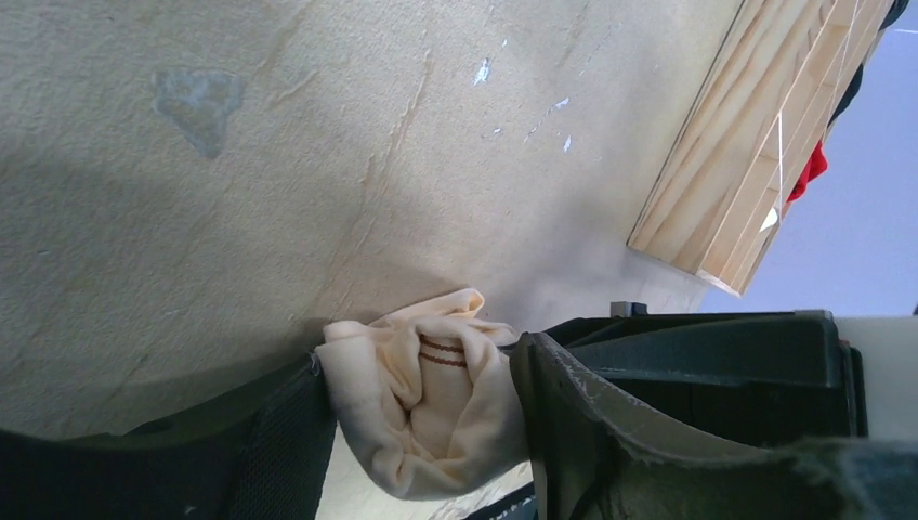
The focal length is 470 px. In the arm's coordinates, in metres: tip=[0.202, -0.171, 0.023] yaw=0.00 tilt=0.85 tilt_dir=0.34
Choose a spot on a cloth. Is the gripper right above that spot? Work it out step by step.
Cloth: at (425, 401)
Where the gripper would land: (441, 343)
Gap right in the image ≈ -0.019 m
Gap up in the image ≈ -0.001 m
Image right, in the arm's axes = (cos(yaw), sin(yaw)) = (cos(0.00), sin(0.00)) = (1.000, 0.000)
Image up, in the arm's axes = (-sin(yaw), cos(yaw)) = (0.000, 1.000)
Move = gap right · image right + gap up · image up = -0.019 · (1.000, 0.000) + (-0.001) · (0.000, 1.000) = (-0.019, -0.001) m
Target = tip + move = (0.202, -0.171) + (-0.019, -0.001) = (0.183, -0.172) m
Distance to move = √((-0.019)² + (-0.001)²) = 0.019 m
Lined up (within 0.02 m)? 0.019 < 0.02, so yes
